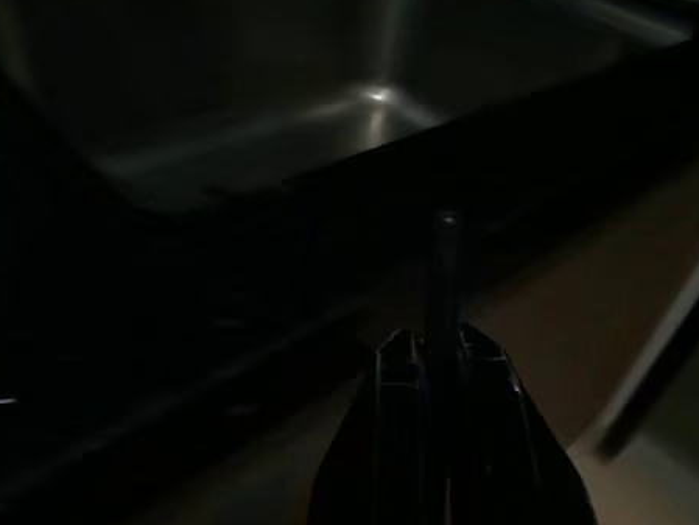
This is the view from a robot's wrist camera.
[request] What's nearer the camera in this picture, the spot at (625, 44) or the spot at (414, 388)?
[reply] Looks like the spot at (414, 388).
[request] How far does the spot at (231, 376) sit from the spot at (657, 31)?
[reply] Looks like 58.5 cm.
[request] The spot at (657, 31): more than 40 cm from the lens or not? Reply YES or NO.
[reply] YES.
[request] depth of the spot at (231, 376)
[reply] 17.4 cm, roughly.
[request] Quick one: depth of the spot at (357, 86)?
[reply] It's roughly 79.1 cm from the lens.
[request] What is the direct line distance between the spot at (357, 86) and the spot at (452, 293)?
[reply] I'd say 72.9 cm.
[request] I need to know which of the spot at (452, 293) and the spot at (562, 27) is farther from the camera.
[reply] The spot at (562, 27) is deeper.
